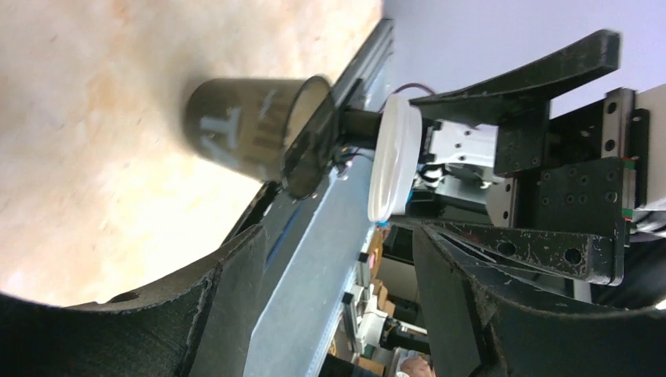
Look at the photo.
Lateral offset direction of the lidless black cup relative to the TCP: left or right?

Left.

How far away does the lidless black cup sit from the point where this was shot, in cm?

20.8 cm.

